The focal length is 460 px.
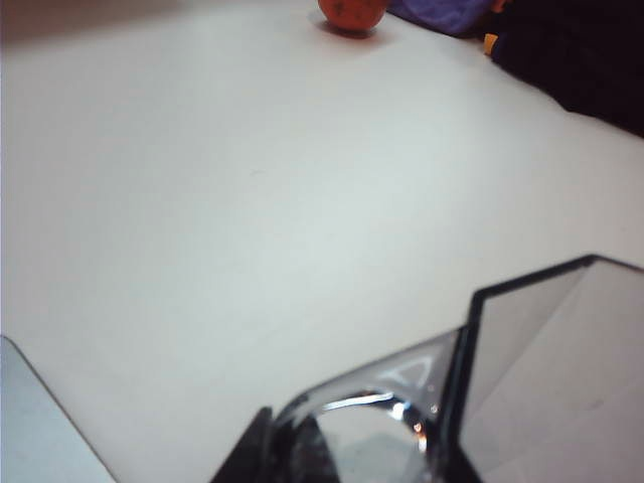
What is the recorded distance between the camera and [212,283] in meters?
0.229

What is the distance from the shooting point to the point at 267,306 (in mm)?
224

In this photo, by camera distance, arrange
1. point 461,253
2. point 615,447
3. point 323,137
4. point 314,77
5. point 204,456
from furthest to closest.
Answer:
point 314,77, point 323,137, point 461,253, point 615,447, point 204,456

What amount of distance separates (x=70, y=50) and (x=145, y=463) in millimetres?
345

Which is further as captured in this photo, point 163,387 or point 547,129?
point 547,129

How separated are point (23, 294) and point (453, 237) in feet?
0.759

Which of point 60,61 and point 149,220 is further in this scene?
point 60,61

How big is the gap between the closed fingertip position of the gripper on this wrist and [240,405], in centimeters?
10.0

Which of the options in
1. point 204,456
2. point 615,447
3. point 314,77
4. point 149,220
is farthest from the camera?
point 314,77

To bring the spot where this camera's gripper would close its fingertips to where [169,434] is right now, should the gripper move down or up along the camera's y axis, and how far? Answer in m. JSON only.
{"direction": "down", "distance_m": 0.035}

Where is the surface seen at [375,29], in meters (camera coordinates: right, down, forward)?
(0.053, -0.248, 0.533)

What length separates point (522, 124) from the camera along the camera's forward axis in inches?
16.54

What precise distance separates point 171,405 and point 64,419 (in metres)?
0.040

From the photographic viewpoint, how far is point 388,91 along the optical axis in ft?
1.384

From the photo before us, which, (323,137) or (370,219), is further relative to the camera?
(323,137)

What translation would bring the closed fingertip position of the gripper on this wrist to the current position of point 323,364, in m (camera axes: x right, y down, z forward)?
(0.006, 0.017, 0.112)

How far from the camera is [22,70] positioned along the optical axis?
1.115ft

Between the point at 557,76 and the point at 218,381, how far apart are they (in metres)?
0.459

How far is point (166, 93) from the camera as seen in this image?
352mm

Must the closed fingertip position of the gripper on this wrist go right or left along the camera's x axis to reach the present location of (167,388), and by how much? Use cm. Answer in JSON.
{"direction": "left", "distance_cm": 5.7}

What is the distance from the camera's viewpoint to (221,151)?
31.0 centimetres

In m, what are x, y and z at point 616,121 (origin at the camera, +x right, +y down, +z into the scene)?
(0.283, -0.120, 0.454)

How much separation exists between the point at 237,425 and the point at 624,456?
173mm

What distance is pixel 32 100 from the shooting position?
0.316 metres

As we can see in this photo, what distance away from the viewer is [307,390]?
0.197 metres

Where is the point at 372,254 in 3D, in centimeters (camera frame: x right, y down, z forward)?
(2.4, 0.7, 26.4)

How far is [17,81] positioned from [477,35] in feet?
1.643
